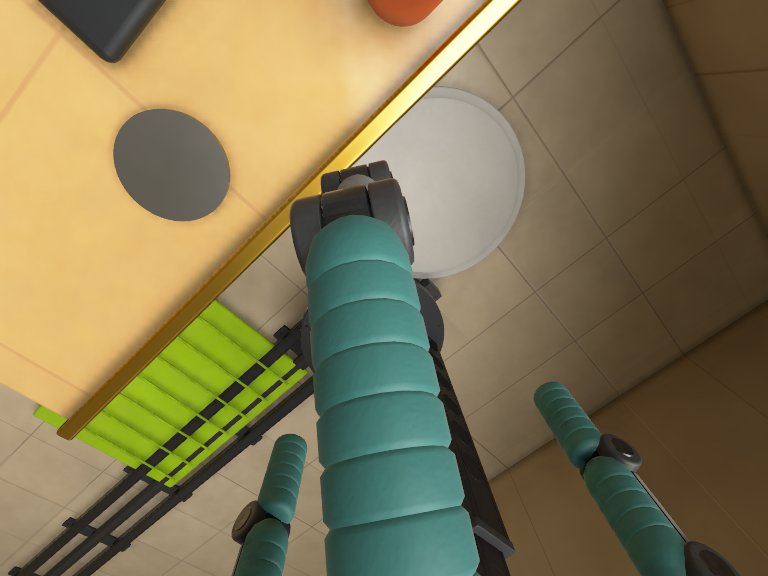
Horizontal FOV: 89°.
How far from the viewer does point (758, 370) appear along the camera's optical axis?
4.655 ft

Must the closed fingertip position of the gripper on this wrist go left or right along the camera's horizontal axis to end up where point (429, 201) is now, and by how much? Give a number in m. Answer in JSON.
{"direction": "right", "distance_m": 0.136}

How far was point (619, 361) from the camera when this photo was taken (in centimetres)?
162.7

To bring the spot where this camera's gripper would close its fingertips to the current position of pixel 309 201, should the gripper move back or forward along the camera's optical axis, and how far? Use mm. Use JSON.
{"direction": "back", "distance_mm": 111}

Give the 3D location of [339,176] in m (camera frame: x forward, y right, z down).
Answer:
(0.102, -0.012, -0.029)

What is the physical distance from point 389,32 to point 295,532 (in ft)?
7.12

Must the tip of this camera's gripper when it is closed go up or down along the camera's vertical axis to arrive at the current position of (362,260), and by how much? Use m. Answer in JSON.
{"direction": "up", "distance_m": 0.034}

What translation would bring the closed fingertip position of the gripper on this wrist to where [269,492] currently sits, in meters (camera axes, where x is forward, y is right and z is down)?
(-0.016, -0.054, 0.052)

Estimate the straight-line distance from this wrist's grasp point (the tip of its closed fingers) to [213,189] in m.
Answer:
0.25

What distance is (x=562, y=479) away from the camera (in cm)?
164.0

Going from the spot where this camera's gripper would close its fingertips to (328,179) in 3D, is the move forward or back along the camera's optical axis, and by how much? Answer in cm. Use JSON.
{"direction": "back", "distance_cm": 7.4}

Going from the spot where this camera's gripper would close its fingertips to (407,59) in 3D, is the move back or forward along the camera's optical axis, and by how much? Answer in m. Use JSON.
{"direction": "forward", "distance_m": 0.138}

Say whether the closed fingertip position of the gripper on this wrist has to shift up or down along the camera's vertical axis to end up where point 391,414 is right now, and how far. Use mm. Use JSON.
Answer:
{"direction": "up", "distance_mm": 17}

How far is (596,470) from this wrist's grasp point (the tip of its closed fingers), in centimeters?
8.2

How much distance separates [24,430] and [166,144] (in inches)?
72.21

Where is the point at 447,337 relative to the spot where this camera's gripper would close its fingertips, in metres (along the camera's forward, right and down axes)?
(1.330, 0.234, 0.159)

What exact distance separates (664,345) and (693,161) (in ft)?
2.42

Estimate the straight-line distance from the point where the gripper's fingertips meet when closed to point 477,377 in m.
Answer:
1.51

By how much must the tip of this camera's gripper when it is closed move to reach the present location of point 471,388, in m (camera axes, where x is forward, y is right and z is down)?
(1.448, 0.352, 0.384)

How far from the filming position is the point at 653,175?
129.8 centimetres
